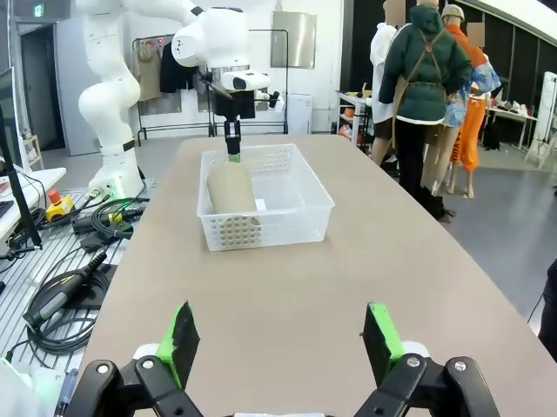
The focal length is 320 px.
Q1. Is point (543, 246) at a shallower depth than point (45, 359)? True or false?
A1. false

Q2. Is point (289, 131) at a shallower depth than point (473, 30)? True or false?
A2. false

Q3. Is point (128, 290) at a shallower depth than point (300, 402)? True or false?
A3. false

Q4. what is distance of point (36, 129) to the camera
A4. 11ft

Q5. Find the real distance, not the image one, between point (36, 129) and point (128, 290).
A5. 15ft

